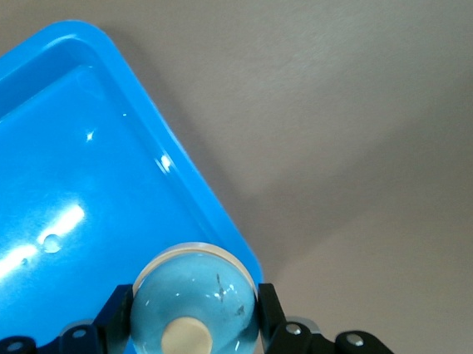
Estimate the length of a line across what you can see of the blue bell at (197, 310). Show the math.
True span ≈ 5.5 cm
Edges: (131, 310), (255, 310)
Apparent span = 255 - 131 = 124 px
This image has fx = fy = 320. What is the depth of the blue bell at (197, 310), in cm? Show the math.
Distance = focal length · true span / apparent span = 320 · 5.5 / 124 = 14.2 cm
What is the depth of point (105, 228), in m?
0.274
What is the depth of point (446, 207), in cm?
27.8
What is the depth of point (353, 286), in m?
0.281
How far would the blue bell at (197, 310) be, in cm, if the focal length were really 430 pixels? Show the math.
Distance = focal length · true span / apparent span = 430 · 5.5 / 124 = 19.1 cm
